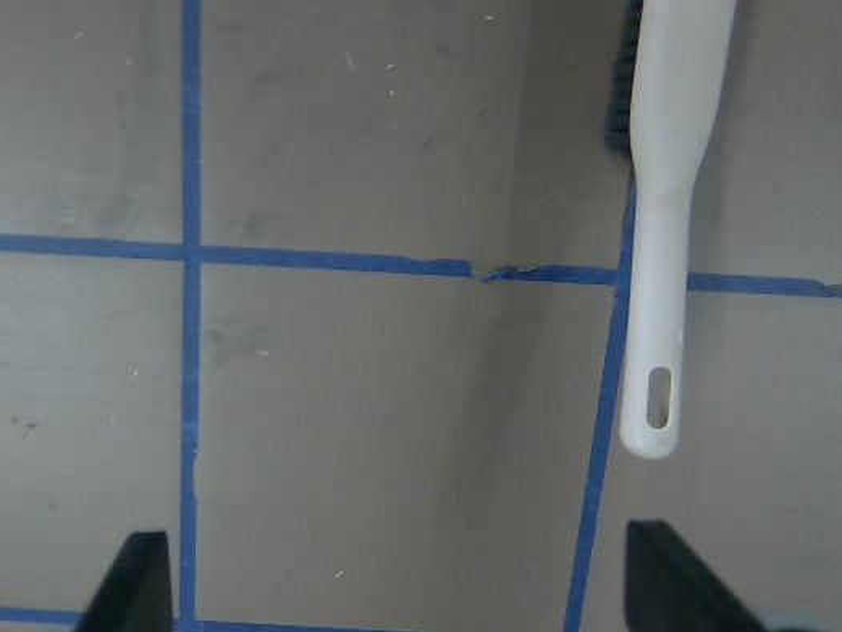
What distance is the brush handle near (650, 412) from the camera at in cm? Tell me briefly. Maybe 33.6 centimeters.
Next: overall length of the brush handle near (650, 412). (Unit: cm) Tell me briefly. My estimate is 11.9 centimeters.
